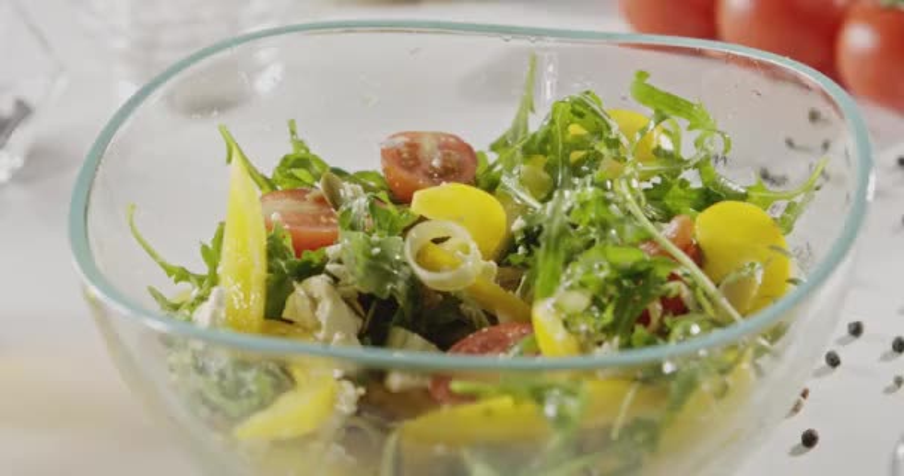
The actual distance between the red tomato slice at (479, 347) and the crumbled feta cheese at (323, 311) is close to 4.5 centimeters.
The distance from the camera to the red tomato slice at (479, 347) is 57.3 centimeters.
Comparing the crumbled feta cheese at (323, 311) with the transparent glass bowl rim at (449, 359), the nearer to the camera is the transparent glass bowl rim.
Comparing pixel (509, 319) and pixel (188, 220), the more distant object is pixel (188, 220).
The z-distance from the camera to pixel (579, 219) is 59.6 centimeters.
